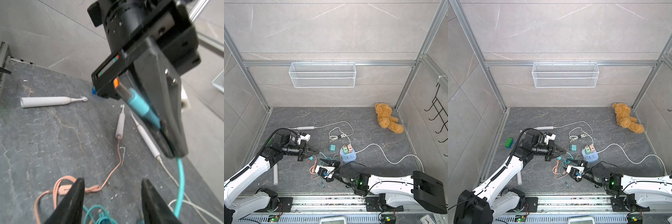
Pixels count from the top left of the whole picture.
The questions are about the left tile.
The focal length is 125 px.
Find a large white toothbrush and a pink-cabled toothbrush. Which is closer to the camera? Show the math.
Large white toothbrush: at (46, 101), depth ≈ 35.2 cm
Pink-cabled toothbrush: at (120, 124), depth ≈ 45.5 cm
Compare the depths: 35.2 < 45.5
Closer to the camera: large white toothbrush
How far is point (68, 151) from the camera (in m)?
0.30
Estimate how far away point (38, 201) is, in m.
0.21
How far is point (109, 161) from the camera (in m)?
0.35
